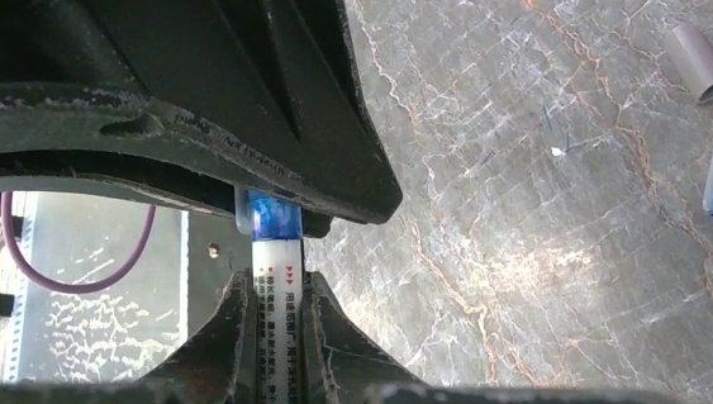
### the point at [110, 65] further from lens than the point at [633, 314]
no

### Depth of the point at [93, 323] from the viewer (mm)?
498 mm

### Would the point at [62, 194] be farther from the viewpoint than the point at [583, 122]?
yes

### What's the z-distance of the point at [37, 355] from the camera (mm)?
564 mm

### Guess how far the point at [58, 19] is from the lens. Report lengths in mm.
68 mm

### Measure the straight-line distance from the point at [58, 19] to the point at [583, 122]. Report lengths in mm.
233 mm

